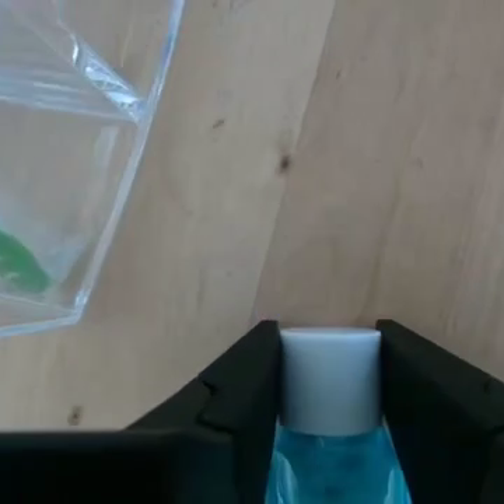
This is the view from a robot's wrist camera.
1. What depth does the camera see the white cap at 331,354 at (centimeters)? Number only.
8.7
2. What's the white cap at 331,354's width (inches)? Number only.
0.7
